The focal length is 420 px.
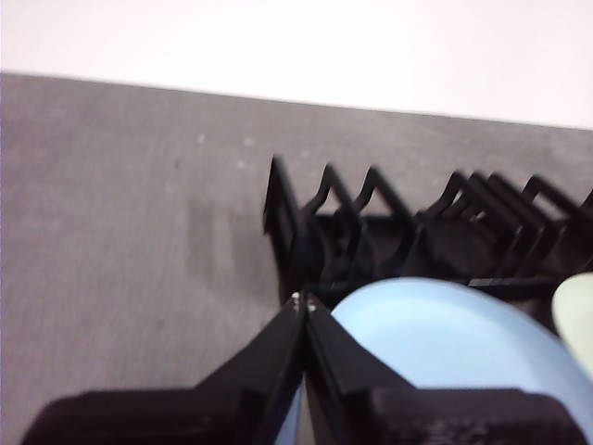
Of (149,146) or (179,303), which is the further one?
(149,146)

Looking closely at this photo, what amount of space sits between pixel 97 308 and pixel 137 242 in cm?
8.2

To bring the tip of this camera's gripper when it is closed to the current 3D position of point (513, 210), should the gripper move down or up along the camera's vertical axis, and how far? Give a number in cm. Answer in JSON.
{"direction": "up", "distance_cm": 3.8}

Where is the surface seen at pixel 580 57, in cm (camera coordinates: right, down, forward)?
(55.7, -33.5, 84.7)

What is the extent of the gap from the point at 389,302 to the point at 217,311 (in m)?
0.139

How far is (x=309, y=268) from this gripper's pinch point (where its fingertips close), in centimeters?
22.7

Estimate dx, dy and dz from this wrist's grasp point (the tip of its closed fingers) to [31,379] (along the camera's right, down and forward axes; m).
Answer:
(-0.165, 0.068, 0.123)

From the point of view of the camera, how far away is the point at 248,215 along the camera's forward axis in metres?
0.442

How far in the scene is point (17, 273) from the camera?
0.323 m

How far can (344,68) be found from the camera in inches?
30.11

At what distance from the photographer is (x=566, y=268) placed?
39.8cm

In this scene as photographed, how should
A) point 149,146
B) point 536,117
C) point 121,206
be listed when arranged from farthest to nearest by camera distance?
point 536,117 → point 149,146 → point 121,206

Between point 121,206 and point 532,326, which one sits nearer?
point 532,326

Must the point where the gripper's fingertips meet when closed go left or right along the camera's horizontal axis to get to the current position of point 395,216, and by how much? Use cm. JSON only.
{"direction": "right", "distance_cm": 7.8}

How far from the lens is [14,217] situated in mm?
377

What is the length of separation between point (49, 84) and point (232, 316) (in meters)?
0.539

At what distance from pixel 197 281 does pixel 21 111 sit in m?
0.400

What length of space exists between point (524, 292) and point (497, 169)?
1.040ft

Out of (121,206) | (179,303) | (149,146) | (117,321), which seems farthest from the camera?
(149,146)

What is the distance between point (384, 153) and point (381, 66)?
230 mm

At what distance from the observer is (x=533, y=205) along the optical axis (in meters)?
0.390

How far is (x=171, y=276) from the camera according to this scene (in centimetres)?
34.8

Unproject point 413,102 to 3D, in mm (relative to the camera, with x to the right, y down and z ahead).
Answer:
(217, -238, 832)

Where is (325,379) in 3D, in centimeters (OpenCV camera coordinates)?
(0.4, 3.2, 8.6)

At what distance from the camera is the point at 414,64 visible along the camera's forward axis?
31.05 inches

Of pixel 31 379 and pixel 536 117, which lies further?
pixel 536 117

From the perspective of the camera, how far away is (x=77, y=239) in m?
0.366
